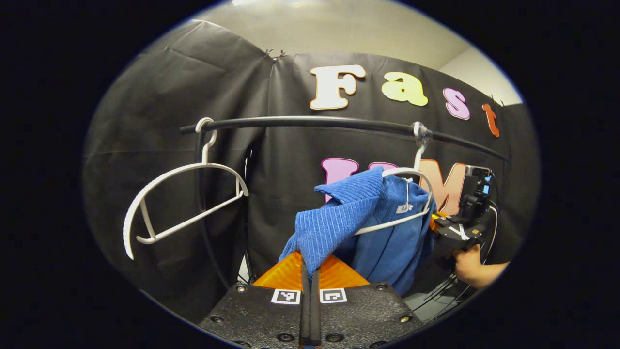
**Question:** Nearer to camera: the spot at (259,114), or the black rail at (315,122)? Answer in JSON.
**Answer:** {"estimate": "black rail at (315,122)"}

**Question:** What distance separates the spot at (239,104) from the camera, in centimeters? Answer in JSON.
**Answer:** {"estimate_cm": 54.0}

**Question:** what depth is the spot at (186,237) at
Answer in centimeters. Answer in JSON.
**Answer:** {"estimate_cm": 33.9}

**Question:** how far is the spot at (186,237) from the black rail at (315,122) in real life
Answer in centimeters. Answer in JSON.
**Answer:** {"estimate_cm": 51.9}

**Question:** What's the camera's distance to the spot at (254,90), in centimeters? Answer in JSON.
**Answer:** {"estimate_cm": 60.2}

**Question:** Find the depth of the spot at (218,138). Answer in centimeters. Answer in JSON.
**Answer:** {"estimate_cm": 49.0}

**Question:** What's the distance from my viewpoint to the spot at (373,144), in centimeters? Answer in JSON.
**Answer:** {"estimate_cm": 56.3}

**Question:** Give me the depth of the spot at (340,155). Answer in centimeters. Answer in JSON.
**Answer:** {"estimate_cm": 59.8}

